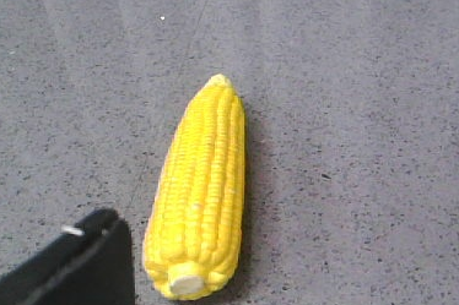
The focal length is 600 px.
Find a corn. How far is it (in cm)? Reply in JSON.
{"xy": [194, 228], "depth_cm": 30.1}
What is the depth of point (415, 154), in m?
0.412
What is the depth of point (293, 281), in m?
0.331
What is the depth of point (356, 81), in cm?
48.6
